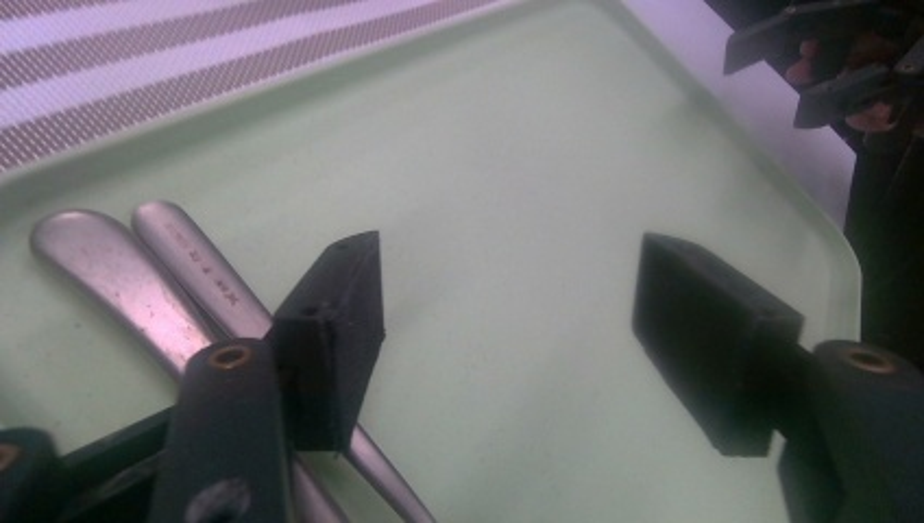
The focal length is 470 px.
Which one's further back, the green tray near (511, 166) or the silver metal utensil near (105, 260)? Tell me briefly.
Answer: It's the green tray.
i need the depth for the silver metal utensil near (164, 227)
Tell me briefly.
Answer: 126 millimetres, roughly.
